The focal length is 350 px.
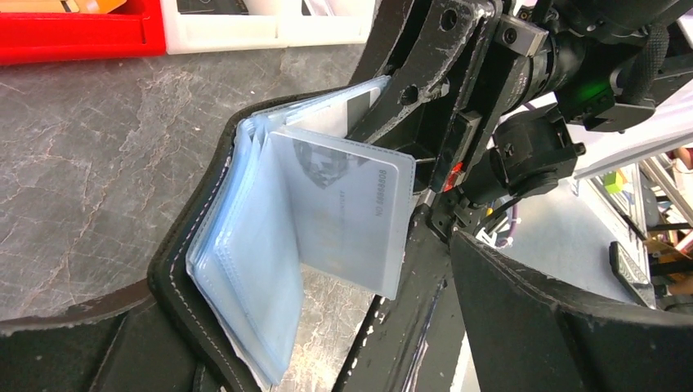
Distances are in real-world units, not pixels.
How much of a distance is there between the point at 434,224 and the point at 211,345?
1.158 ft

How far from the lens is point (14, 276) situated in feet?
0.677

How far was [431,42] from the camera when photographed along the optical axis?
5.73 inches

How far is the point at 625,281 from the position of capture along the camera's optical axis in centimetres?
65.9

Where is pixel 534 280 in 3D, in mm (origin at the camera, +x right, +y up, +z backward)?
(47, -22, -91)

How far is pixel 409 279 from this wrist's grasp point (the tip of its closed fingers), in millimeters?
245

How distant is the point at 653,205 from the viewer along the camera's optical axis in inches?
48.83

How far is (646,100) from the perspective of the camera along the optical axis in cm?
23.0

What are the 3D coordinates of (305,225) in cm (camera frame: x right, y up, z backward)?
(-1.8, -1.1, -13.9)

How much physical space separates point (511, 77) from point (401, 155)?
83 millimetres

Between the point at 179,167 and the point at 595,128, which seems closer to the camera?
the point at 595,128

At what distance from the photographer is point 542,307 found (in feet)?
0.250

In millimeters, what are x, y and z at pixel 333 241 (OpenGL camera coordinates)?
(-8, -17, -138)

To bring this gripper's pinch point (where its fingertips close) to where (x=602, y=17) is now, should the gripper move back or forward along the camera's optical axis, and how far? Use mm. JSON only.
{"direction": "forward", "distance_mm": 24}

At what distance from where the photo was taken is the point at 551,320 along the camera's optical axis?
72 millimetres

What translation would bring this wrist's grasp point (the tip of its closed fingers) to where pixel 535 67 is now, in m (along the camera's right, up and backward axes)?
(0.099, 0.087, -0.037)

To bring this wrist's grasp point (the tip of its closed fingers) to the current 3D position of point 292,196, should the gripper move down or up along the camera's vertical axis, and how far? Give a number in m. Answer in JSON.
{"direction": "up", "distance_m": 0.019}

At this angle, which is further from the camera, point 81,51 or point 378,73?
point 81,51

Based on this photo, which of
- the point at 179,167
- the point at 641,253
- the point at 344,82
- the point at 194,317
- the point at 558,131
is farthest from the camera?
the point at 641,253

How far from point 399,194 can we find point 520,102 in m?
0.123

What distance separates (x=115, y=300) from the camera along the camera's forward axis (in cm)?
8.0

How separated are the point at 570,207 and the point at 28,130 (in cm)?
76.0

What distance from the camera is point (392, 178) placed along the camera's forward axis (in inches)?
4.41

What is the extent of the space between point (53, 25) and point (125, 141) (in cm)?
8.2

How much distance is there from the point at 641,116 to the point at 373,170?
22.8 centimetres

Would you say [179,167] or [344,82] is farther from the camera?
[344,82]

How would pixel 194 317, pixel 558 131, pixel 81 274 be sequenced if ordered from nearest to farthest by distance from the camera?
pixel 194 317
pixel 81 274
pixel 558 131
